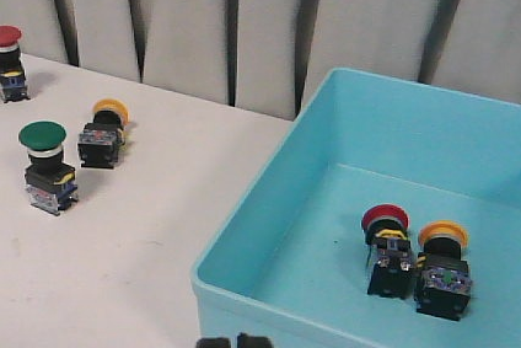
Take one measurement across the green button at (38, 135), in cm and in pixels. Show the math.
True size ~ 3.8 cm
Edge pixels: (19, 135), (65, 135)
Size in the image = 65 - 19 = 46 px
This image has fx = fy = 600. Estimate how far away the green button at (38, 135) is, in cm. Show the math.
Depth = focal length * true size / size in the image = 600 * 3.8 / 46 = 49.6 cm
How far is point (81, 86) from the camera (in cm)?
73.0
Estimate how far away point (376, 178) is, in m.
0.599
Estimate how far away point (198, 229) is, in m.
0.545
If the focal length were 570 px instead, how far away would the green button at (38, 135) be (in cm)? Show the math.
Depth = focal length * true size / size in the image = 570 * 3.8 / 46 = 47.1 cm
